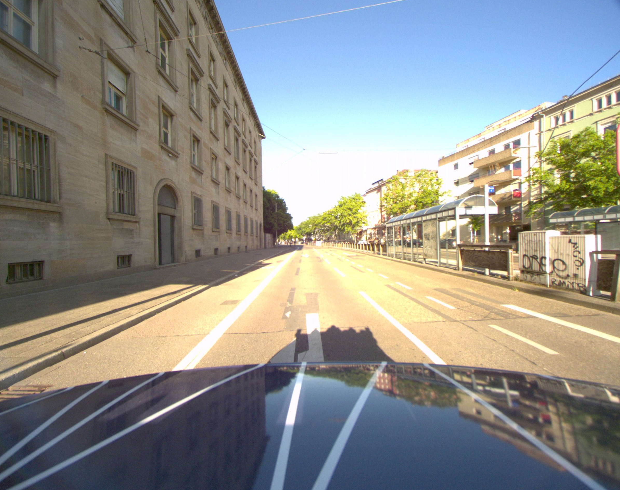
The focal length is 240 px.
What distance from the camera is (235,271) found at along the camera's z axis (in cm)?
1253

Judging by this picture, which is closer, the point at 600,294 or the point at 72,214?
the point at 600,294

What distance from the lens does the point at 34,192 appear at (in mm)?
6578

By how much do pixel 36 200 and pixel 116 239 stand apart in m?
2.97

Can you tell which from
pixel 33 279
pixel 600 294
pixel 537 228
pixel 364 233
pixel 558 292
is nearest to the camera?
pixel 600 294

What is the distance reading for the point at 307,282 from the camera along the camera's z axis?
9.35 m

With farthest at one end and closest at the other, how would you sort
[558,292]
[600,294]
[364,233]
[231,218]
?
1. [364,233]
2. [231,218]
3. [558,292]
4. [600,294]

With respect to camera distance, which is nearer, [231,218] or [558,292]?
[558,292]

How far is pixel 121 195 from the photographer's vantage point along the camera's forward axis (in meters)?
9.74

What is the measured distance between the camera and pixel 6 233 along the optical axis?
572cm

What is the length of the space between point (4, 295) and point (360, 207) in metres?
63.2

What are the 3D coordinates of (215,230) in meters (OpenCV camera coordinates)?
(-7.68, -1.22, 19.00)

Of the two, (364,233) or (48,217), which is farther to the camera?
(364,233)

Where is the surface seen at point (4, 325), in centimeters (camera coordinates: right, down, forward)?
(-589, 155, 442)

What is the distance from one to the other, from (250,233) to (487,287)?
1100 inches

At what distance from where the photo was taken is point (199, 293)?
7.65 metres

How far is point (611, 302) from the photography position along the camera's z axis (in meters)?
4.88

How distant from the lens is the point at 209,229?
18.0 metres

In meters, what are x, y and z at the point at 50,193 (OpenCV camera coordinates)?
(-7.57, -1.49, 6.70)

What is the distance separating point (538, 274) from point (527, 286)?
1.73 feet

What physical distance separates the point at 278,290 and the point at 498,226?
3868cm

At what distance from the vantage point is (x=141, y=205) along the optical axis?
10.6 meters

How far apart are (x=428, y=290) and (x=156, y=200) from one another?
12591mm
